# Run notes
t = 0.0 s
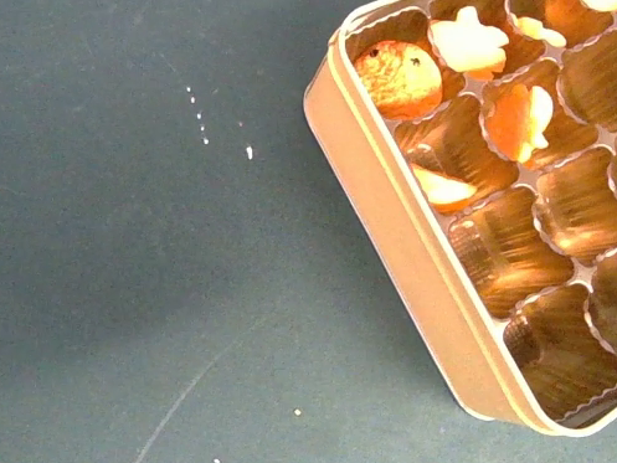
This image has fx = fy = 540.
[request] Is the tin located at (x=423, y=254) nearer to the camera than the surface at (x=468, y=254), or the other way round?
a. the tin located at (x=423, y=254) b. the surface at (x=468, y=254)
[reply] a.
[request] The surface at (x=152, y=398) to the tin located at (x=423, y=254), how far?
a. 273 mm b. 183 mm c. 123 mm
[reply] c.
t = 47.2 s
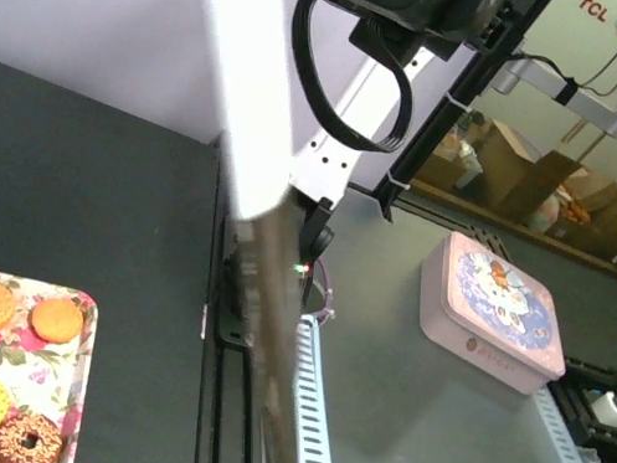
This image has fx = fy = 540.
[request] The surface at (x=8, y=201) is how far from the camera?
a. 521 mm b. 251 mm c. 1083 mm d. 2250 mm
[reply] a.
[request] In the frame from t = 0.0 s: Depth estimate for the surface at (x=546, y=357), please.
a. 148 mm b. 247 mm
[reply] b.
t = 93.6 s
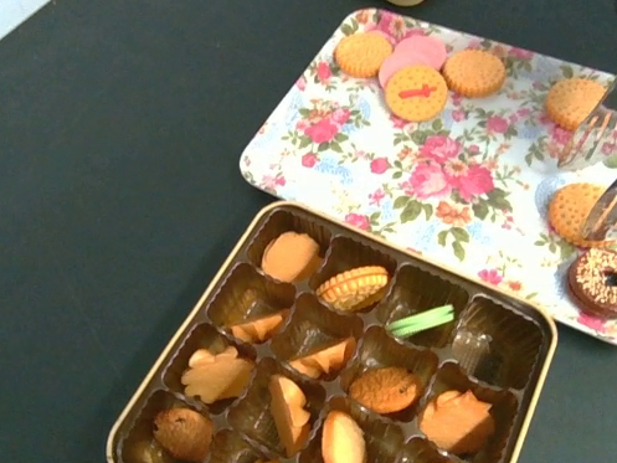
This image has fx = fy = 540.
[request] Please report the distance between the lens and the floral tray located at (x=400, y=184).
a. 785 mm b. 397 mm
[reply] b.
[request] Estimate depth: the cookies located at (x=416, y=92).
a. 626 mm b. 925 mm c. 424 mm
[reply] c.
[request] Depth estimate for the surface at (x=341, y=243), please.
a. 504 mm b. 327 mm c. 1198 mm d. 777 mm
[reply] b.
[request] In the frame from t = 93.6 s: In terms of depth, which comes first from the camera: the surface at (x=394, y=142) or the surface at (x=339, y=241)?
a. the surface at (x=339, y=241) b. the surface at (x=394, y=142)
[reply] a.
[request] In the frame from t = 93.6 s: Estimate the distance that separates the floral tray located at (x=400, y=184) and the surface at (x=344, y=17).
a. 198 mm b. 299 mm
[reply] a.
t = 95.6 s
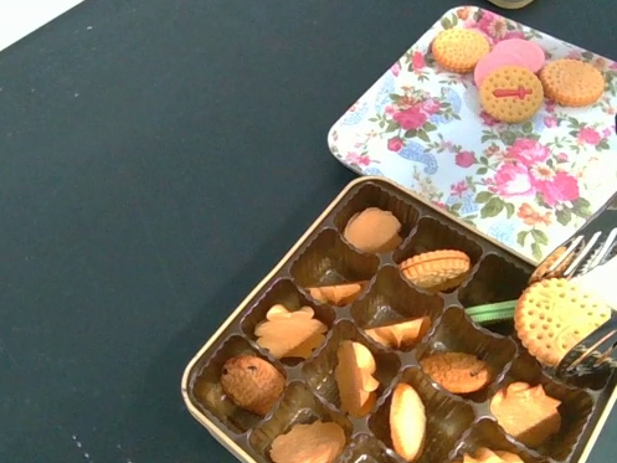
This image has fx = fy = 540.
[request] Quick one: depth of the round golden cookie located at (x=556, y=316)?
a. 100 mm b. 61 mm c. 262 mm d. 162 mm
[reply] c.
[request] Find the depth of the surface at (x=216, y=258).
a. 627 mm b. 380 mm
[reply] b.
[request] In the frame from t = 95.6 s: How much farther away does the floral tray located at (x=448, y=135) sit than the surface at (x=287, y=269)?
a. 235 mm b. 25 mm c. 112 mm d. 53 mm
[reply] c.
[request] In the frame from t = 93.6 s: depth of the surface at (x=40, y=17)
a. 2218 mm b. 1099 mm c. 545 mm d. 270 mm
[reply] c.
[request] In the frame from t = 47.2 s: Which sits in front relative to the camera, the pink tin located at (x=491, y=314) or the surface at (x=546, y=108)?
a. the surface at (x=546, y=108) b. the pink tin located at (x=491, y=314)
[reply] b.
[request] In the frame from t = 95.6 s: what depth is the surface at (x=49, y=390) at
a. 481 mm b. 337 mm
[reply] b.
